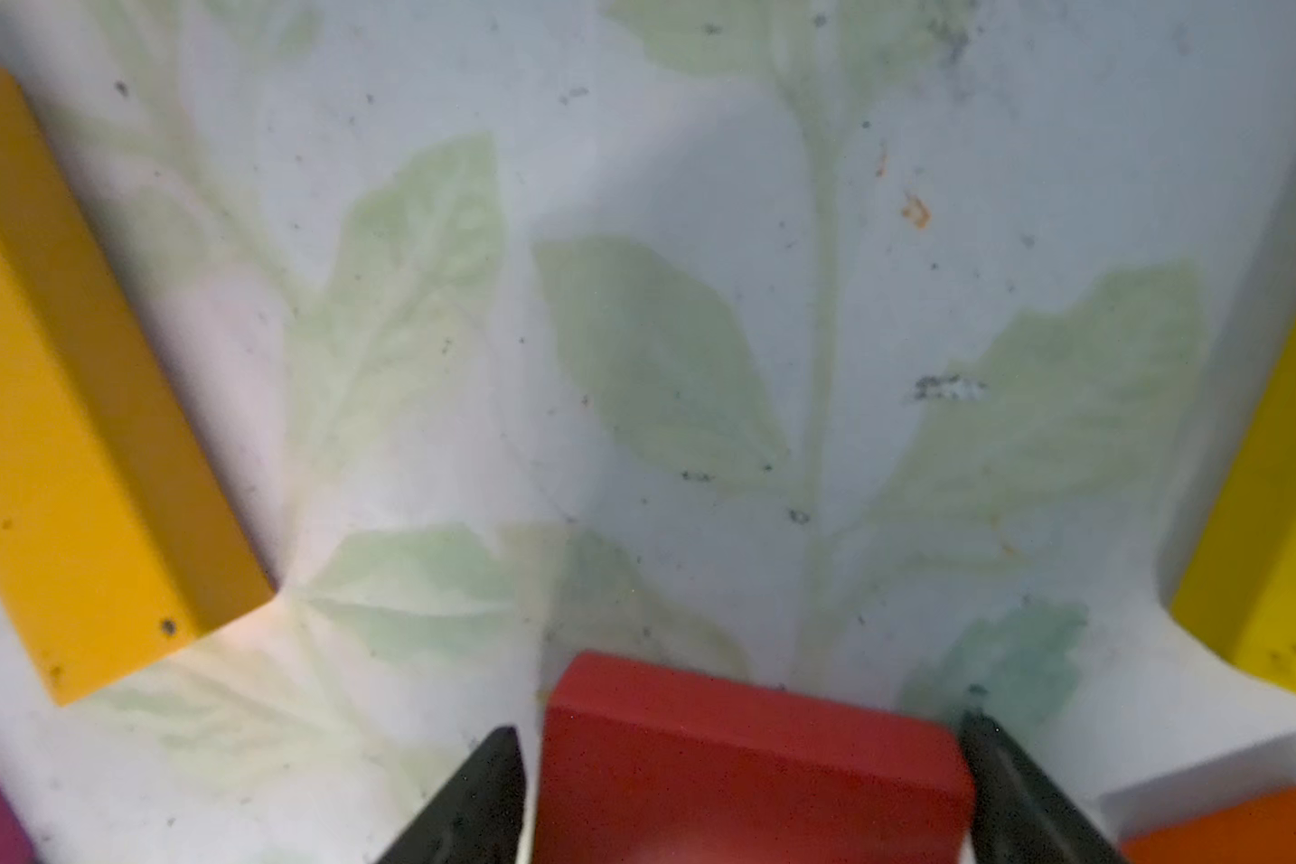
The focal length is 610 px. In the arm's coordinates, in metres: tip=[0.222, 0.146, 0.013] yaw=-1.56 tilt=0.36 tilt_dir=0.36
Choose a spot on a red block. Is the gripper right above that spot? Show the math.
Red block: at (751, 784)
Where the gripper would land: (748, 741)
Offset right in the picture ~ 0.002 m
Offset up in the picture ~ 0.003 m
Picture right, in the arm's axes = (cos(yaw), sin(yaw)) = (cos(-1.56), sin(-1.56)) = (0.011, -1.000)
Picture up, in the arm's axes = (-sin(yaw), cos(yaw)) = (1.000, 0.011)
Move = offset right * picture right + offset up * picture up = 0.002 * (0.011, -1.000) + 0.003 * (1.000, 0.011) = (0.003, -0.002) m
Goal = tip + move = (0.222, 0.146) + (0.003, -0.002) = (0.225, 0.144) m
Length of the move = sqrt(0.003**2 + (-0.002)**2) = 0.004 m
Lined up (within 0.02 m)? 0.004 < 0.02, so yes
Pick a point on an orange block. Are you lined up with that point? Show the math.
Orange block: at (1259, 858)
Where the gripper would land: (748, 741)
Offset right in the picture ~ 0.072 m
Offset up in the picture ~ -0.008 m
Picture right, in the arm's axes = (cos(yaw), sin(yaw)) = (cos(-1.56), sin(-1.56)) = (0.011, -1.000)
Picture up, in the arm's axes = (-sin(yaw), cos(yaw)) = (1.000, 0.011)
Move = offset right * picture right + offset up * picture up = 0.072 * (0.011, -1.000) + (-0.008) * (1.000, 0.011) = (-0.007, -0.072) m
Goal = tip + move = (0.222, 0.146) + (-0.007, -0.072) = (0.215, 0.074) m
Length of the move = sqrt((-0.007)**2 + (-0.072)**2) = 0.072 m
Lined up (within 0.02 m)? 0.072 >= 0.02, so no
